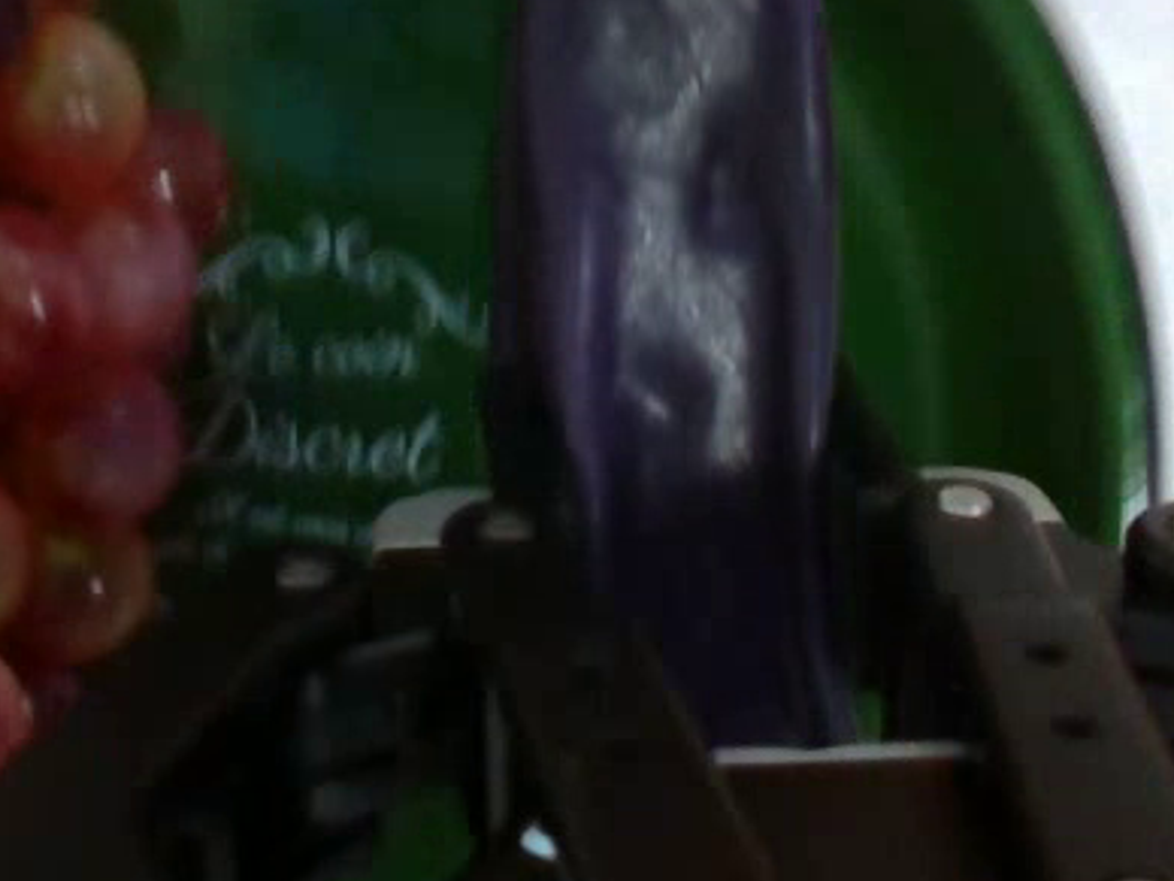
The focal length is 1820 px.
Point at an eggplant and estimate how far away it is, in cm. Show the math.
Position in the image: (664, 180)
Opposite edges: (499, 141), (829, 130)
Apparent size = √((829 - 499)² + (141 - 130)²) = 330 px
Physical size ≈ 3.2 cm
Depth = focal length × physical size / apparent size = 1820 × 3.2 / 330 = 17.6 cm
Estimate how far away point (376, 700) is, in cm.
14.3
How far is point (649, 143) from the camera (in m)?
0.173
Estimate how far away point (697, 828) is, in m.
0.102
